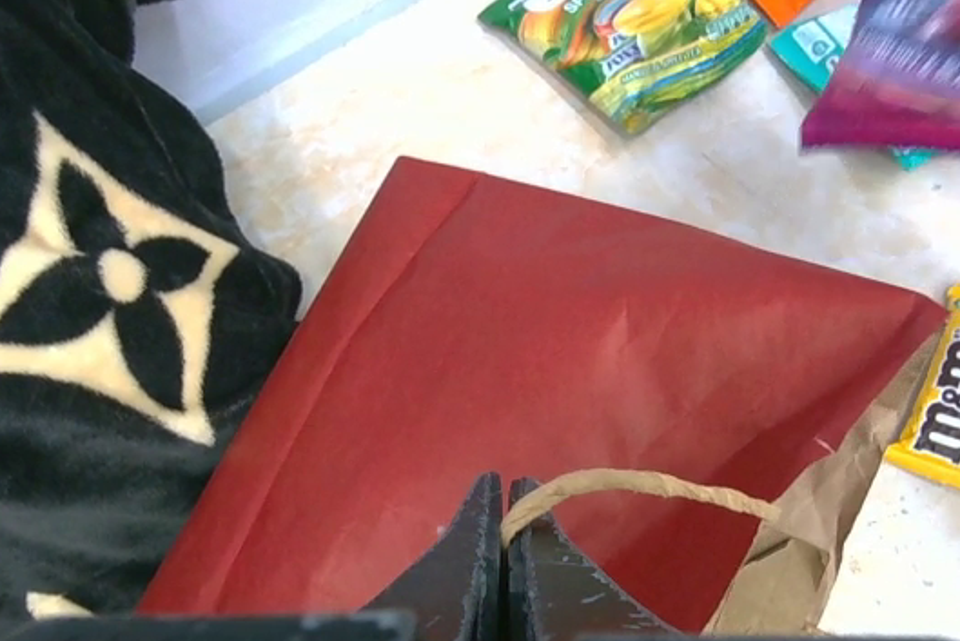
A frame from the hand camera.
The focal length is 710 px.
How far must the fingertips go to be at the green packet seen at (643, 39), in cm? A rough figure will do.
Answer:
41 centimetres.
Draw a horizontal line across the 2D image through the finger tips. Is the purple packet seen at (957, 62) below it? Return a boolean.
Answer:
False.
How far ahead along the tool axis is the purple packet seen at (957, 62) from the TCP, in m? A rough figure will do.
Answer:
0.18 metres.
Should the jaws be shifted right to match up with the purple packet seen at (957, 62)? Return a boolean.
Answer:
True
